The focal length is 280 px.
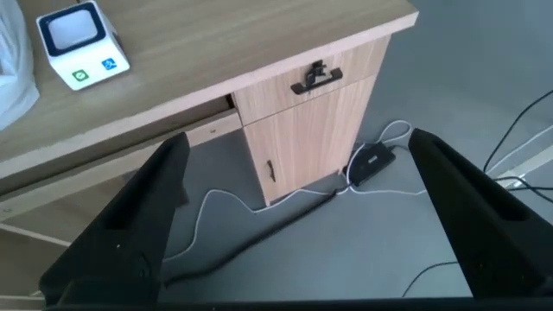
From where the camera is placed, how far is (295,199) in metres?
1.129

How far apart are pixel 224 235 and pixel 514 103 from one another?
1418mm

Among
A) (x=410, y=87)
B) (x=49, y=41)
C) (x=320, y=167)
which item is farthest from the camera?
(x=410, y=87)

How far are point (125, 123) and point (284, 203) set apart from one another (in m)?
0.785

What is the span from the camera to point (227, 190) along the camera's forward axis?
1.091 metres

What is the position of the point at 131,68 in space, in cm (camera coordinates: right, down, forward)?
(-23.5, -14.2, 45.7)

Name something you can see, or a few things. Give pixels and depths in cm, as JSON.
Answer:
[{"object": "floor", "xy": [380, 229], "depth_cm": 107.7}, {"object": "black handle", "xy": [316, 72], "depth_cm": 54.1}]

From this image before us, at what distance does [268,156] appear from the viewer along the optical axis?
30.65 inches

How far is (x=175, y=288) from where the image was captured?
101.5 centimetres

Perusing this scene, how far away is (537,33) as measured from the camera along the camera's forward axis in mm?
1449

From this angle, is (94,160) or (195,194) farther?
(195,194)

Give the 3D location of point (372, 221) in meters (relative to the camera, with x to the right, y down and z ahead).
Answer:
(0.373, 0.254, 1.088)

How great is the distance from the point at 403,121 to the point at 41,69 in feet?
4.103

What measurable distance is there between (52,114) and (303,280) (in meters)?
0.895

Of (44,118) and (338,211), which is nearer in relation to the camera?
(44,118)

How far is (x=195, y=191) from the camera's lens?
109.0 centimetres

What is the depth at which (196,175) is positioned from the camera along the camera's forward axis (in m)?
1.113

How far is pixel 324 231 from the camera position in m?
1.077
